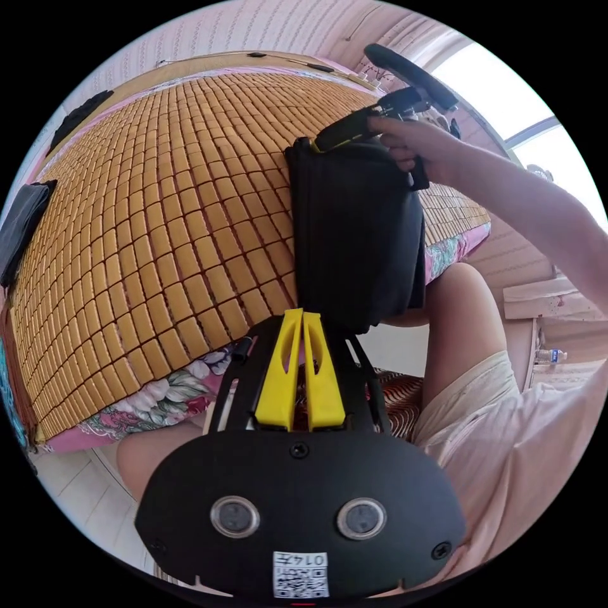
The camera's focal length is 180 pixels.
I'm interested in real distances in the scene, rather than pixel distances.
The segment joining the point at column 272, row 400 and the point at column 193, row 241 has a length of 0.209 meters.
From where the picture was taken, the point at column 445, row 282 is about 0.369 meters away.
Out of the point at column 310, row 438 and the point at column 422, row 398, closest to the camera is the point at column 310, row 438.
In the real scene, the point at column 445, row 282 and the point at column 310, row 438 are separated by 0.490 meters, point to point.
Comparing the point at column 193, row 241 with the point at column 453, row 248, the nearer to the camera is the point at column 193, row 241.
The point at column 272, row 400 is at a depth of 0.066 meters.
